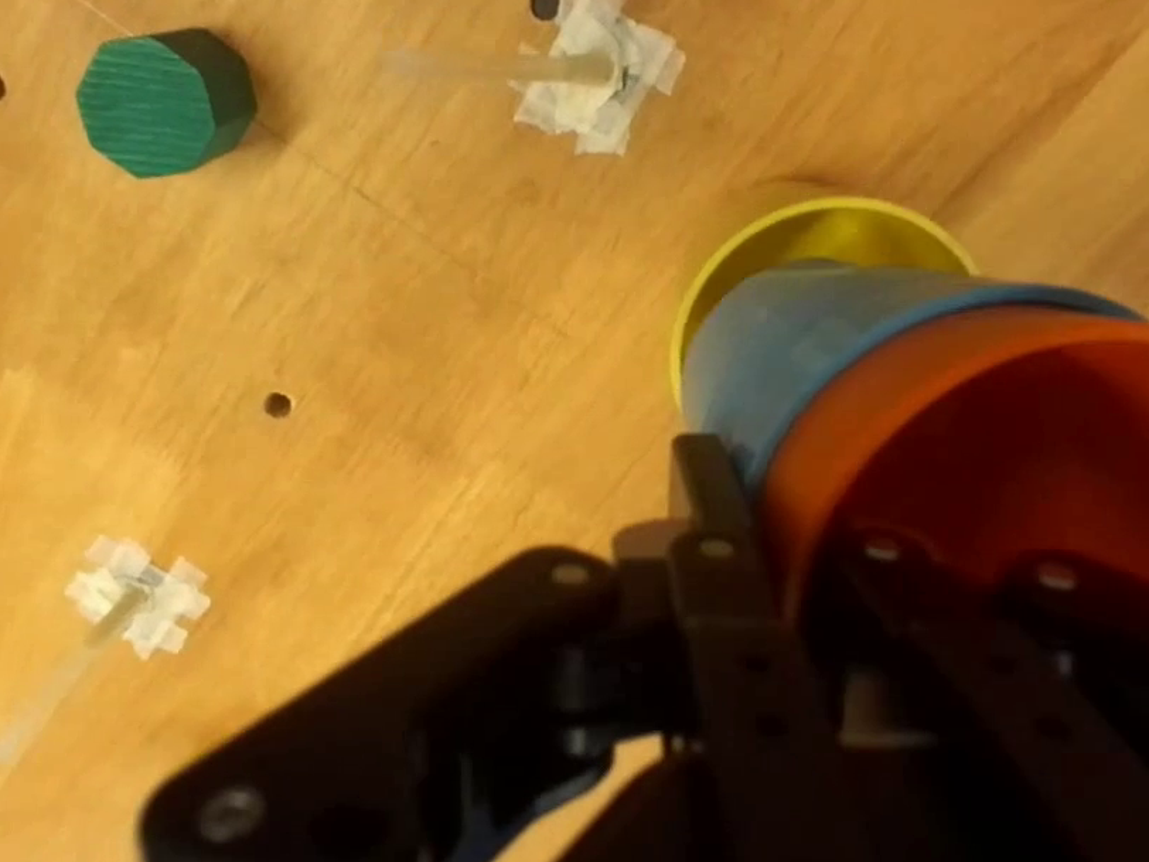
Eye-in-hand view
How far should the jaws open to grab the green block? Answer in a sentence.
My estimate is 49 mm.

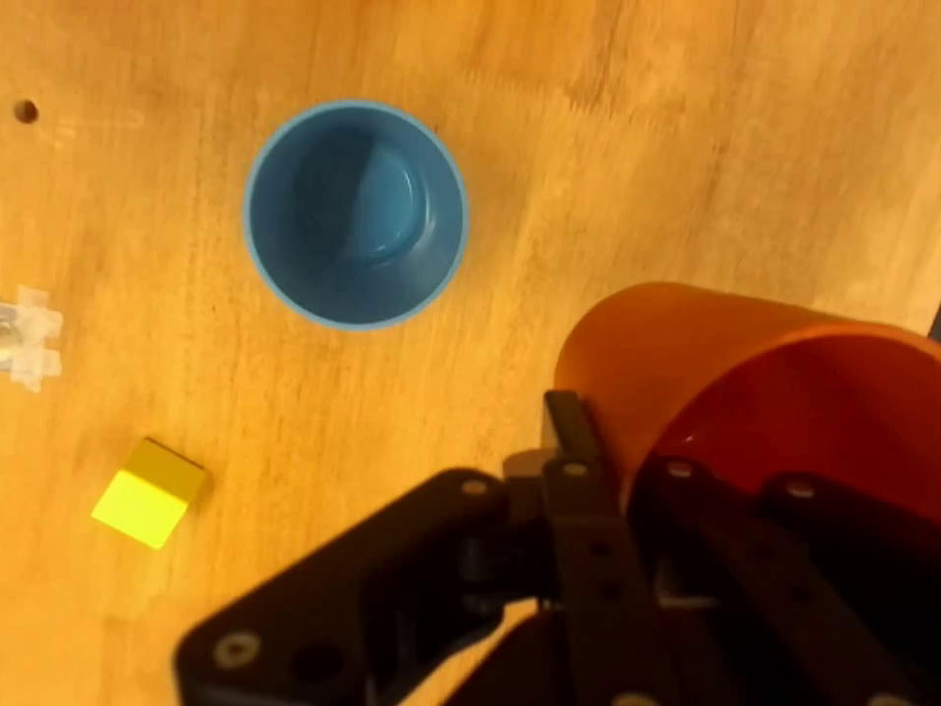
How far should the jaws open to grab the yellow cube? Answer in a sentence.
My estimate is 34 mm.

